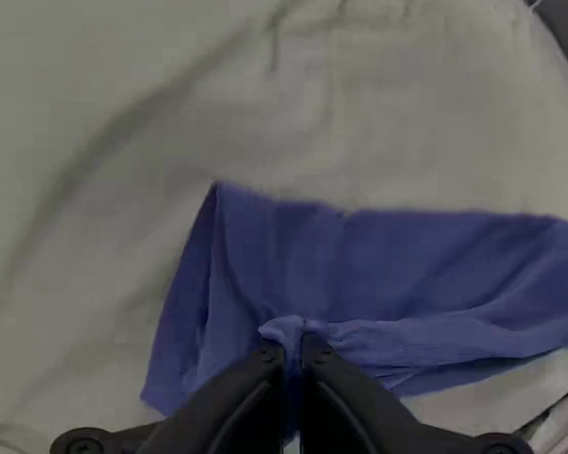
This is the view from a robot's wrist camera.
Which lies at the greater depth: the surface at (457, 157) or the surface at (333, 128)? Answer: The surface at (457, 157) is farther.
Checking: how far is the surface at (285, 32) from the surface at (483, 27)? Answer: Looks like 45.5 centimeters.
Which one is deeper in the image, the surface at (350, 173) or the surface at (483, 27)? Answer: The surface at (483, 27), by depth.
What is the distance between the surface at (333, 128) and the surface at (350, 173), measured point to point? Answer: Around 3.6 centimeters, point to point.
If I'm looking through this camera, how far away is the surface at (333, 150)? Answer: I'd say 20.3 centimeters.
Let me know whether the surface at (403, 149) is farther from the camera than 10 centimeters. Write 1 for yes and 0 for no. Answer: 1
How far back from the lens is the surface at (285, 32)? Answer: It's about 21.4 centimeters away.
